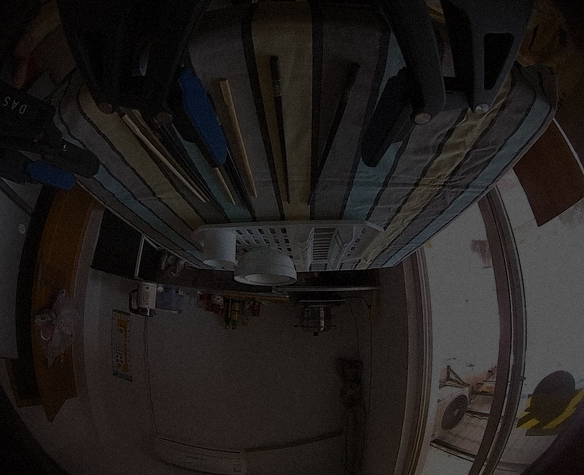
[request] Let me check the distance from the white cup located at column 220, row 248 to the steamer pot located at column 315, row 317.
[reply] Just about 127.8 cm.
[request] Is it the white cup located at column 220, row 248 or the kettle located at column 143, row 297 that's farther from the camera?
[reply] It would be the kettle.
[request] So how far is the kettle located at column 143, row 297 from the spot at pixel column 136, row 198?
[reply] Close to 127.2 cm.
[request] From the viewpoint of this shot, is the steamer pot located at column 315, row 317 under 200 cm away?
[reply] yes
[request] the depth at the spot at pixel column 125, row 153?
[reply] I'd estimate 22.7 cm.
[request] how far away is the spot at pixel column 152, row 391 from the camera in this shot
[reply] Looks like 125.5 cm.
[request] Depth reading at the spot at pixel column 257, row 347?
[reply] I'd estimate 163.1 cm.
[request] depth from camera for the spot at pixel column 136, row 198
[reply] It's about 33.0 cm away.
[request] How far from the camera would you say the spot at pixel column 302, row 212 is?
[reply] That's 38.3 cm.
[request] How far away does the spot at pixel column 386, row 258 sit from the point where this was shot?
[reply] Estimated at 66.6 cm.
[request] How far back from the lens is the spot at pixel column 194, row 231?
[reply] The spot at pixel column 194, row 231 sits about 42.4 cm away.
